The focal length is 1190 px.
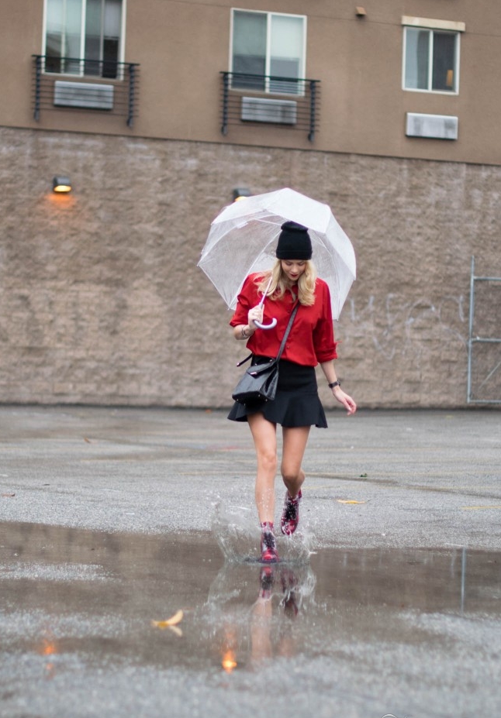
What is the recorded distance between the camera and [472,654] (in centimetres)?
439

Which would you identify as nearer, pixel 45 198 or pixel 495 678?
pixel 495 678

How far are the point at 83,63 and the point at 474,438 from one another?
35.5 ft

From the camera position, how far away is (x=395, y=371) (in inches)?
945

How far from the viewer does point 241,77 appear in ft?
75.4

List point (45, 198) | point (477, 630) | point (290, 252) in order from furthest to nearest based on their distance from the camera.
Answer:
point (45, 198) > point (290, 252) > point (477, 630)

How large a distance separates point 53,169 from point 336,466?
11.8 m

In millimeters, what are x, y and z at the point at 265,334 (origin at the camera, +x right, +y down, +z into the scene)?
(84, -133, 6609)

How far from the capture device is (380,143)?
2367 cm

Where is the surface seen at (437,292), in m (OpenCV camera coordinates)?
(3.78, -1.35, 24.11)

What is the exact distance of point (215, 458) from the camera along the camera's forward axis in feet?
42.8

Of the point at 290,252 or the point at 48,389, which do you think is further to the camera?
the point at 48,389

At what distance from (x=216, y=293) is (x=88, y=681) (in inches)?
746

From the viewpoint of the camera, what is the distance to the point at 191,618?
192 inches

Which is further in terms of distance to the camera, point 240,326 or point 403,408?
point 403,408

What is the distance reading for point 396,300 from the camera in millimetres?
23850

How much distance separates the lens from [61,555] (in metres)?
6.42

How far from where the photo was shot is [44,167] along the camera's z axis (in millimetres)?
22050

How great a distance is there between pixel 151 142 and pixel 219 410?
17.4 ft

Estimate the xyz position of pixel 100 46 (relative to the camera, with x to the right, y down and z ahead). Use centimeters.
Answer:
(-283, -592, 2249)

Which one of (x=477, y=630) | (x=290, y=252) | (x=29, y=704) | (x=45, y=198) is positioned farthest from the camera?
(x=45, y=198)

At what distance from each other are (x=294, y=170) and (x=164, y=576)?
1814 centimetres

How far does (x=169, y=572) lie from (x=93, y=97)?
17465 millimetres
